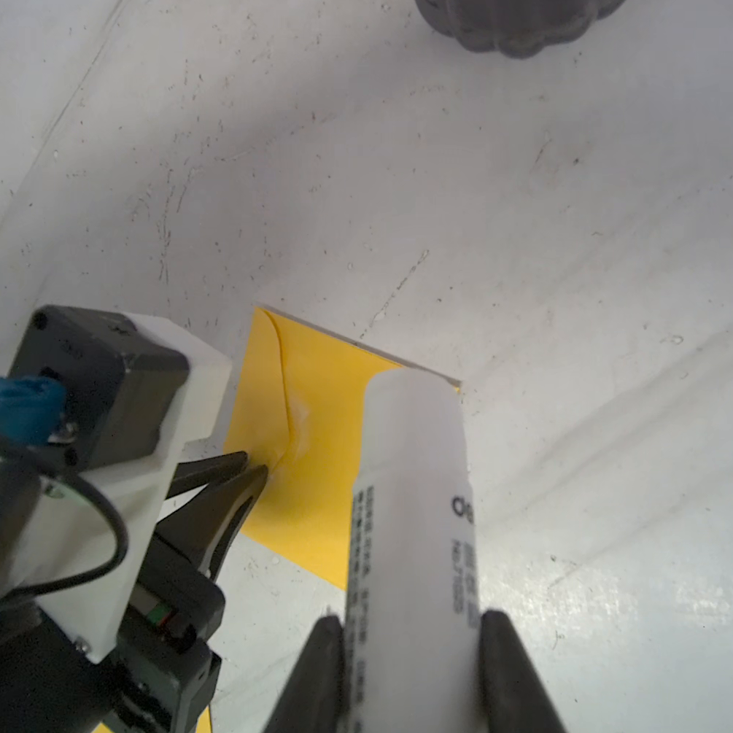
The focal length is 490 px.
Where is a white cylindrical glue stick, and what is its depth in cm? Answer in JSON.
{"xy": [413, 726], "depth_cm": 6.8}
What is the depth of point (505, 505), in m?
0.217
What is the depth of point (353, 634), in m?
0.079
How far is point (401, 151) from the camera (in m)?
0.222
